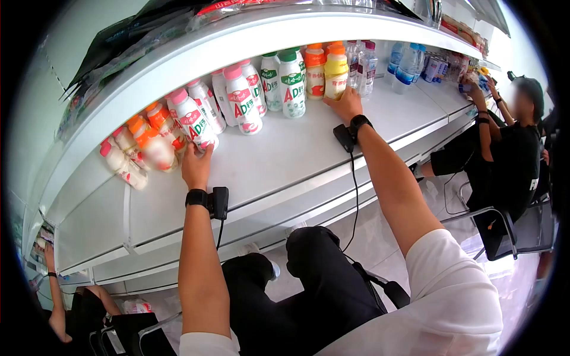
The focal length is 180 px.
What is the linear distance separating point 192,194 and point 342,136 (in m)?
0.37

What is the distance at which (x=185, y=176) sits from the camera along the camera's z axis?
0.41 meters

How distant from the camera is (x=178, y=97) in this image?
0.33 metres

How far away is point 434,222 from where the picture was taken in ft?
0.65

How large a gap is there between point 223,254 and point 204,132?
45.4 centimetres

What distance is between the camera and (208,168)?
1.356 feet

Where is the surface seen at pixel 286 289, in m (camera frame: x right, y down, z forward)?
(0.010, 0.651, 0.895)

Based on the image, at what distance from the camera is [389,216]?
0.27 metres

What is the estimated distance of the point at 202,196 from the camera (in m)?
0.35

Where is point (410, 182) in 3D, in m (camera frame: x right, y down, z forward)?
(0.212, 0.012, 0.257)

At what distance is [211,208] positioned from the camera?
36.0 cm

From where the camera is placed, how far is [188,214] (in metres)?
0.33

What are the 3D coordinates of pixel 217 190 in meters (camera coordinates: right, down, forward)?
(-0.144, 0.034, 0.373)

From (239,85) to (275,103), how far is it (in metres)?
0.16

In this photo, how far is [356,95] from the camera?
46.1cm

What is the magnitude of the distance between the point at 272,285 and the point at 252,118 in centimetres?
90.7
